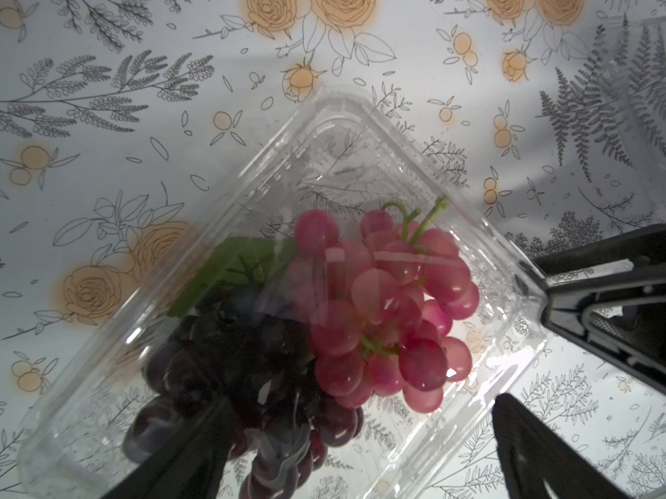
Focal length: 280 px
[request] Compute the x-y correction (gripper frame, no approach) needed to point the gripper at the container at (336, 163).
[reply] left: 0.5 in / up: 2.1 in
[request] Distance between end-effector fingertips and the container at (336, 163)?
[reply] around 4.8 in
